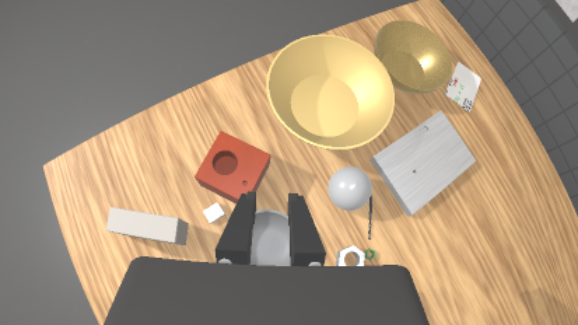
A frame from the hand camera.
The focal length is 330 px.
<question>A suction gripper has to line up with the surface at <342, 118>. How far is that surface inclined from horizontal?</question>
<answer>0°</answer>
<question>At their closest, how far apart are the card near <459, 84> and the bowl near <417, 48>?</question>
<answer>0.03 m</answer>
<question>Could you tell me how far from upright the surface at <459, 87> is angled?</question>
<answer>90°</answer>
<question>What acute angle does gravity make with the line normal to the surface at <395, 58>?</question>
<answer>2°</answer>
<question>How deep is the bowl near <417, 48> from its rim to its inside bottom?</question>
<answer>0.05 m</answer>
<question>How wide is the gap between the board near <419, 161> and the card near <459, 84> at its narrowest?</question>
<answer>0.04 m</answer>
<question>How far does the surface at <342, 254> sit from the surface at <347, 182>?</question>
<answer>0.09 m</answer>
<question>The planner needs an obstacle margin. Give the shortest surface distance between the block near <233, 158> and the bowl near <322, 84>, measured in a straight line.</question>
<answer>0.04 m</answer>
